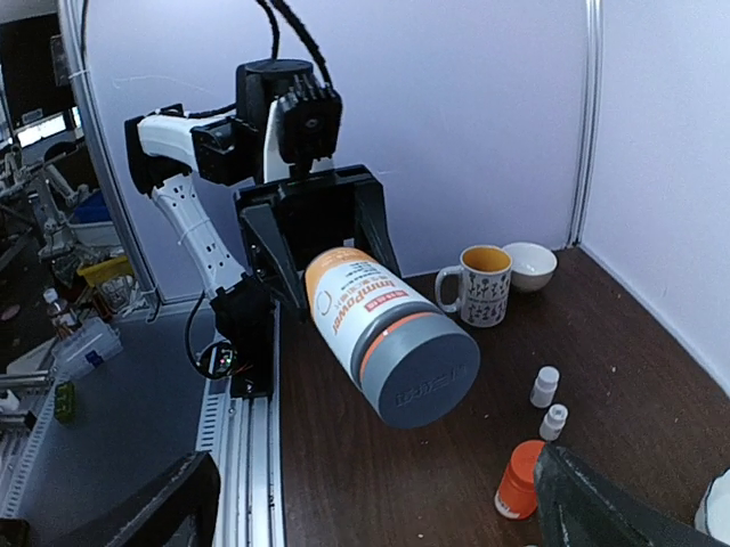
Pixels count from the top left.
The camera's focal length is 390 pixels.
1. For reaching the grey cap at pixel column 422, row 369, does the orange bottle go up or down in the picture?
up
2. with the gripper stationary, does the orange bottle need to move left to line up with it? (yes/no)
yes
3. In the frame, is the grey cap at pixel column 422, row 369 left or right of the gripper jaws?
right
